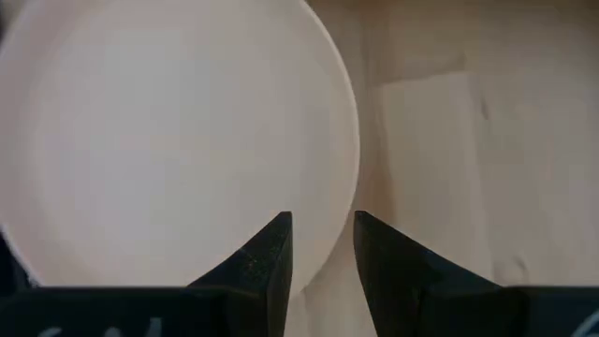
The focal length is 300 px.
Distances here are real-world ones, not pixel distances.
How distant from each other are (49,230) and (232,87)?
128 mm

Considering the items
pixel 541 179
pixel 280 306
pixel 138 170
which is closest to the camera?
pixel 280 306

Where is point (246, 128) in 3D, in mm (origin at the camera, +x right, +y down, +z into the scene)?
(-25, -20, 149)

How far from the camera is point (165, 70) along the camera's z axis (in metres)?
0.15

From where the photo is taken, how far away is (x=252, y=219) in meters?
0.15

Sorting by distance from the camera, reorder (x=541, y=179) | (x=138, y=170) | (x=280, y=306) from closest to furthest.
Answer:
(x=280, y=306)
(x=541, y=179)
(x=138, y=170)

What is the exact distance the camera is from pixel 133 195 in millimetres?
158

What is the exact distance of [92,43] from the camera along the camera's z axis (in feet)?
0.52

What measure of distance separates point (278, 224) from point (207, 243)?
7.7 cm

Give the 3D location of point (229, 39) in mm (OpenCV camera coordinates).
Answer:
(-33, -64, 148)

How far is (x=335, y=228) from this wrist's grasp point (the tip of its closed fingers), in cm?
3.5

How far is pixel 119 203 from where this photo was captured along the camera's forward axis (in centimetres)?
16.0

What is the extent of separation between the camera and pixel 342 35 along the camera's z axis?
0.14m

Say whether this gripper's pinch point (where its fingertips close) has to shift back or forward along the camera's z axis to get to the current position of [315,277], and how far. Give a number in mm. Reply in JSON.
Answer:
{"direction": "forward", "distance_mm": 40}

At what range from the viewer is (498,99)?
0.444 feet

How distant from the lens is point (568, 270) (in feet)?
0.44

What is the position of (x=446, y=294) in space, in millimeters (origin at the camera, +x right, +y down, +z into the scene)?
(28, 23, 56)

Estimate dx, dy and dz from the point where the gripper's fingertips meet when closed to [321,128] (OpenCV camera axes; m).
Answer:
(0.001, -0.038, 0.033)

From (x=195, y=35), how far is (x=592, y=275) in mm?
216

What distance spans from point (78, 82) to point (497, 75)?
208 millimetres

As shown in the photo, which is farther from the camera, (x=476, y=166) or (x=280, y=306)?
(x=476, y=166)

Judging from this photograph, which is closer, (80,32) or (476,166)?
(476,166)

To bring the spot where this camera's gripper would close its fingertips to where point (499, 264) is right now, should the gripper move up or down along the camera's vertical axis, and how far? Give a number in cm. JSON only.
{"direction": "down", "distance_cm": 2.5}

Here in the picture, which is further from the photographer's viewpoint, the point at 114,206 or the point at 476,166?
the point at 114,206

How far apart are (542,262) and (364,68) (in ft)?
0.39

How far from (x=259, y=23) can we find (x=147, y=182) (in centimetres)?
9.8

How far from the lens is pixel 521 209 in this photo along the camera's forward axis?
0.447 feet
